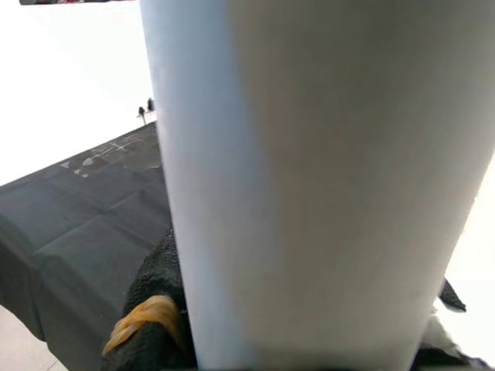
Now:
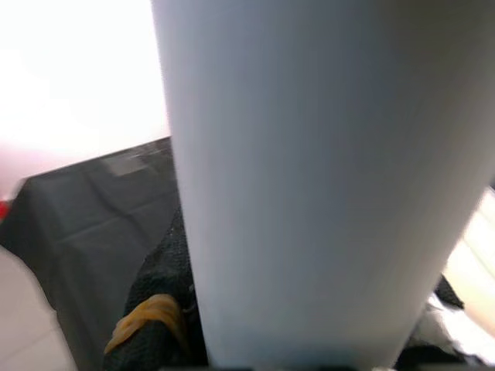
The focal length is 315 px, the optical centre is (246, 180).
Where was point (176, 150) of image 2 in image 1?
moved
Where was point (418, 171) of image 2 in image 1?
out of view
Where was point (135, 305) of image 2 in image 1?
on the gripper
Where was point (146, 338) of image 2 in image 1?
on the gripper
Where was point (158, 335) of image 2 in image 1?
on the gripper
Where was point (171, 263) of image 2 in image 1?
on the gripper
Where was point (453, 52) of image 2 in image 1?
out of view
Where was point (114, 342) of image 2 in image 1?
on the gripper
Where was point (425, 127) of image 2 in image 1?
out of view
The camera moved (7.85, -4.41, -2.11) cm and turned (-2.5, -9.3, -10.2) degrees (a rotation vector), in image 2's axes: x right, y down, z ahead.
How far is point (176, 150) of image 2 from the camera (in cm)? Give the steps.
Match in image 1: it moved, so can't triangulate
Depth by eye ≈ 5.2 cm
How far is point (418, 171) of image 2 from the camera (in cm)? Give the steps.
Match in image 1: out of view, so can't triangulate
Depth by eye ≈ 4.1 cm
